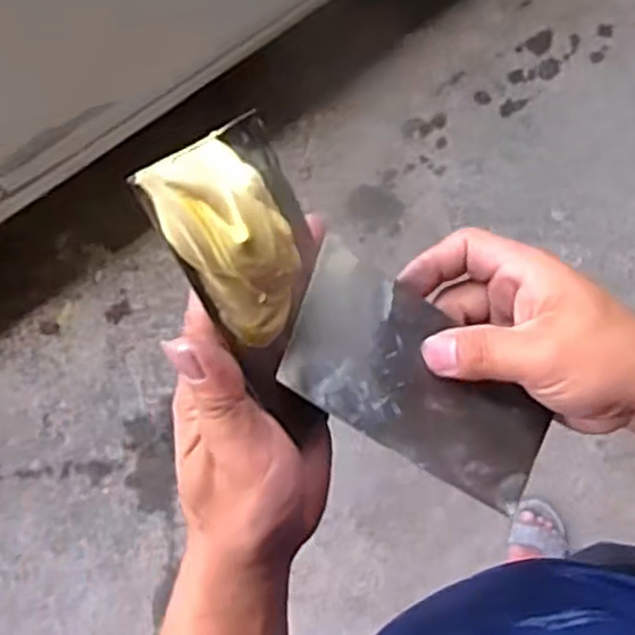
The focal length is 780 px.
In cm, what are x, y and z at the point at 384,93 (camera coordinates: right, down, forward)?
(14.6, -47.2, 162.9)

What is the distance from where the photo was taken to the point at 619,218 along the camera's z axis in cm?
149.2

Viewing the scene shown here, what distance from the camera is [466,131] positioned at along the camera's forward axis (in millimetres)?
1587

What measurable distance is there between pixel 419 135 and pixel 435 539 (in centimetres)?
80.2

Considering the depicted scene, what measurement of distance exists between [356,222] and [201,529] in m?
1.249

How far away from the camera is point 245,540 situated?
316 millimetres

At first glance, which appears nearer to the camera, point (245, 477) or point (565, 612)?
point (245, 477)

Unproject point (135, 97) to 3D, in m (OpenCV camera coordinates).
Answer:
(-0.301, -0.374, 1.354)

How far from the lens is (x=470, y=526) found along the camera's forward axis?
132.3cm

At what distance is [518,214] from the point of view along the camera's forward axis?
1.530 meters

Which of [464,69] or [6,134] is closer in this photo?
[6,134]

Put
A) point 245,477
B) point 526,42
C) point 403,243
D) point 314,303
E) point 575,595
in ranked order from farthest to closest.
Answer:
point 526,42, point 403,243, point 575,595, point 314,303, point 245,477

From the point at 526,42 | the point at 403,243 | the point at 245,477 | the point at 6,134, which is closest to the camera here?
the point at 245,477

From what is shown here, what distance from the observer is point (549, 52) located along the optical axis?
1621mm

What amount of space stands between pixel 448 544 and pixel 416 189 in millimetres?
694

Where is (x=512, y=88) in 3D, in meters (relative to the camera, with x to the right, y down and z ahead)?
(0.416, -0.485, 1.605)

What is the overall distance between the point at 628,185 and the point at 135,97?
0.948 meters

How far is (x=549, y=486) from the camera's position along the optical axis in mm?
1317

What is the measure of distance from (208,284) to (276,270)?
2.6 centimetres

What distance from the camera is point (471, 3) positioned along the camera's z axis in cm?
166.7

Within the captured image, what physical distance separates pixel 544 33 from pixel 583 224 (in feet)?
1.494

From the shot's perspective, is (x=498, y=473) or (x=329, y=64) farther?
(x=329, y=64)

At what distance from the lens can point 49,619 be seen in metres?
1.419
